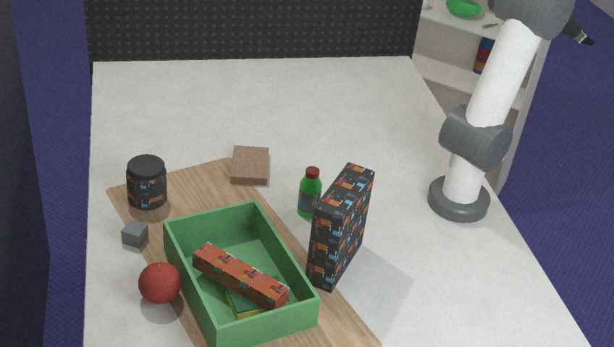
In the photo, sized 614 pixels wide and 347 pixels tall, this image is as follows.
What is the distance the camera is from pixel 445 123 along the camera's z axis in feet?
5.261

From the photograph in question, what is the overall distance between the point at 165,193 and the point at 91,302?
313 millimetres

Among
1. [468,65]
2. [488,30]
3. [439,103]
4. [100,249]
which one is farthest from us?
[439,103]

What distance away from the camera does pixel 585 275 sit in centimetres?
267.9

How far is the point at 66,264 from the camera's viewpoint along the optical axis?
248.9 centimetres

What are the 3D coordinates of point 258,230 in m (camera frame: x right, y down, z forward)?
(-0.102, 0.120, 1.567)

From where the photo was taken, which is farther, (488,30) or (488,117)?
(488,30)

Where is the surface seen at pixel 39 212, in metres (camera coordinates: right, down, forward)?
(-0.823, 0.121, 2.302)

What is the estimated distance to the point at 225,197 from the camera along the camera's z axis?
167.3 centimetres

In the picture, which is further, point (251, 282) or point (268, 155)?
point (268, 155)

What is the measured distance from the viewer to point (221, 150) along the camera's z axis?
1813 mm

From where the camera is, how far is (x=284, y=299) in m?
1.387

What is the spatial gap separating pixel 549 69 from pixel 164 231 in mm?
2955

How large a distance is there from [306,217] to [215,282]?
0.278 m

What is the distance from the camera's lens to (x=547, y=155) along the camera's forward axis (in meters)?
3.273

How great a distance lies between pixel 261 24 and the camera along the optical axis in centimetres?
212.4

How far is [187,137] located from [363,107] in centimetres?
49.3
